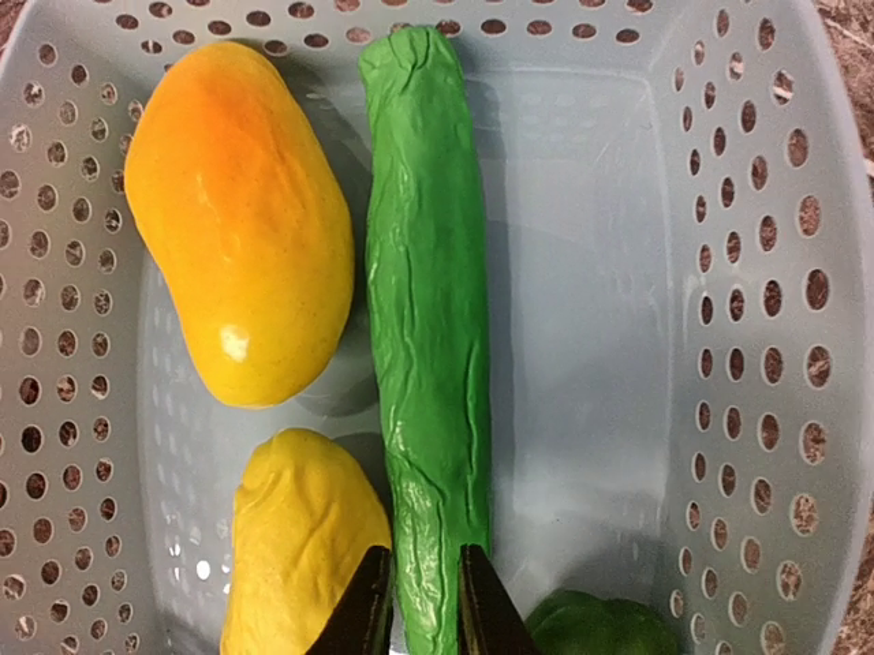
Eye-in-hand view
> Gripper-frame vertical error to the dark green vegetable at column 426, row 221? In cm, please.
Up by 6.1 centimeters.
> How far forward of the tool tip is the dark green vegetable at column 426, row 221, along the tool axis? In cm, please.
About 5.4 centimeters.
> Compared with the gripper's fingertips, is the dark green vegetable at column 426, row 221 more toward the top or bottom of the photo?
Top.
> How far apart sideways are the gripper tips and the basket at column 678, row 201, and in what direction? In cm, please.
Right by 8.1 centimeters.
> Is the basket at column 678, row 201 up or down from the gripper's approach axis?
Up.
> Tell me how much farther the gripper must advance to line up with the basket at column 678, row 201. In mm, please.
About 75 millimeters.
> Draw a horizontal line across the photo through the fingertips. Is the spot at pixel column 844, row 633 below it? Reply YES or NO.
YES.
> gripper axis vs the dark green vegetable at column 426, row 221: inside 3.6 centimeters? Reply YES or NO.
NO.
